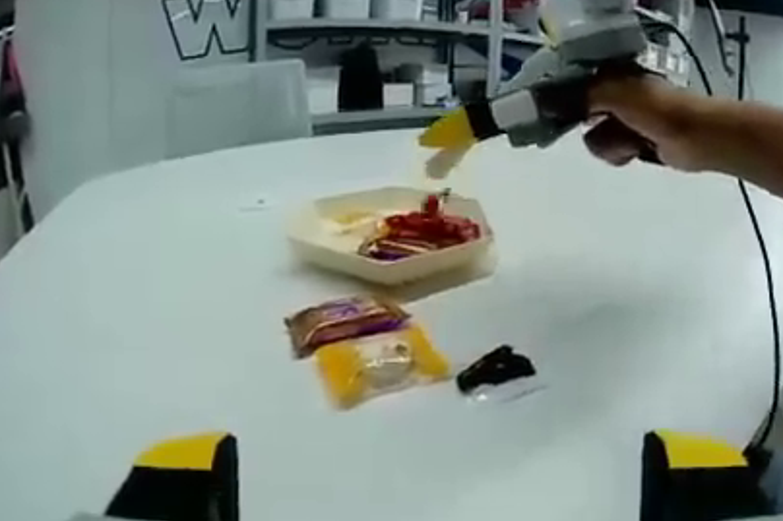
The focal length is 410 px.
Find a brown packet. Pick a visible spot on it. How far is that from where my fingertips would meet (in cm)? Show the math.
Where the fingertips would meet: pixel (434, 417), depth ≈ 12.4 cm
Brown packet: pixel (345, 320), depth ≈ 28.1 cm
Forward = object depth - fingertip depth = 28.1 - 12.4 = 15.7 cm
Right of the fingertips ≈ -6.5 cm
Down from the fingertips ≈ -0.8 cm
Total distance = √(forward² + right² + down²) = √(15.7² + (-6.5)² + (-0.8)²) = 17.0 cm
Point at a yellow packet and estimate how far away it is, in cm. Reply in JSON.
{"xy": [382, 367], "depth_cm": 24.3}
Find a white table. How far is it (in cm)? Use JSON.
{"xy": [99, 316], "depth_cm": 28.3}
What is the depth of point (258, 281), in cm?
36.0
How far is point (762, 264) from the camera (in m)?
0.42
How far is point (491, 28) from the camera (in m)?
2.30
